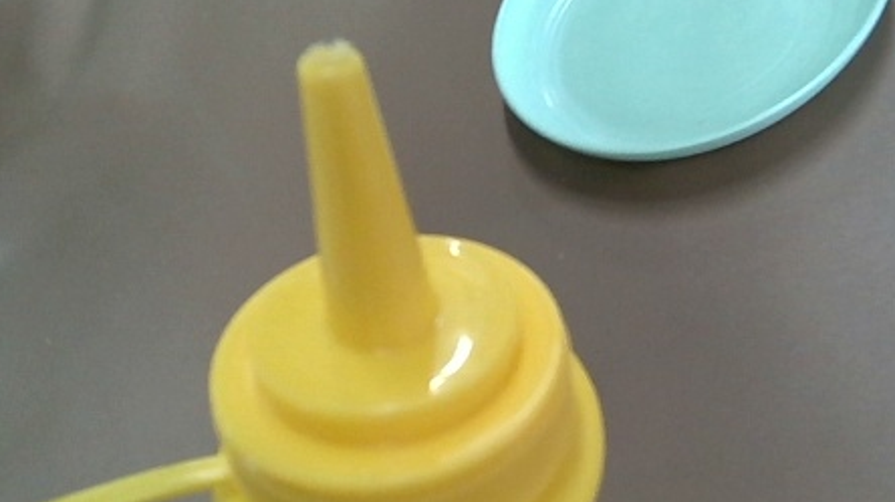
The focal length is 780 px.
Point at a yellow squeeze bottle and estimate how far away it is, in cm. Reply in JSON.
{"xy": [402, 464], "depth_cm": 8.2}
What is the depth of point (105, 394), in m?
0.463
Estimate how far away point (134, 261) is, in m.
0.511
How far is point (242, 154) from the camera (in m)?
0.515
